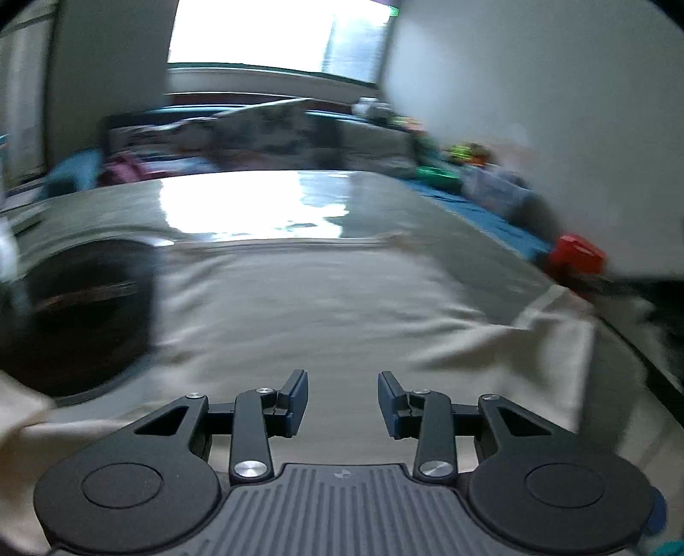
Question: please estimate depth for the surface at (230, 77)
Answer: The surface at (230, 77) sits about 1.965 m away.

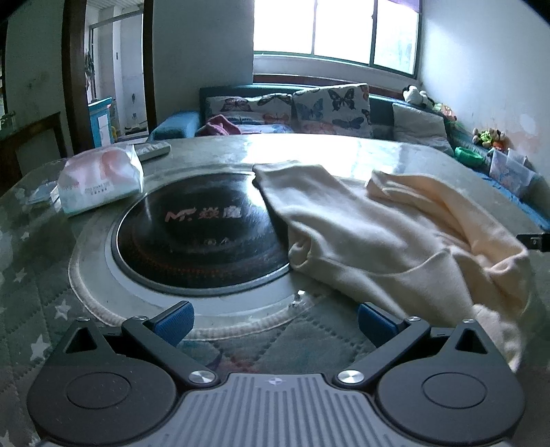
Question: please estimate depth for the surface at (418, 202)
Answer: The surface at (418, 202) sits about 0.293 m away.

